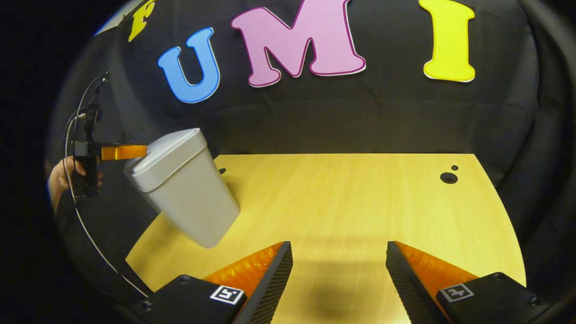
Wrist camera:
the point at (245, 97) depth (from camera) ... 0.629 meters
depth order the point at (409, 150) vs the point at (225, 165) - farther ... the point at (225, 165)
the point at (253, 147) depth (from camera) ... 0.790 meters
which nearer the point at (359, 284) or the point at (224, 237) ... the point at (359, 284)
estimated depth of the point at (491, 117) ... 0.341 meters
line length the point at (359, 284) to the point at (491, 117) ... 0.657 meters
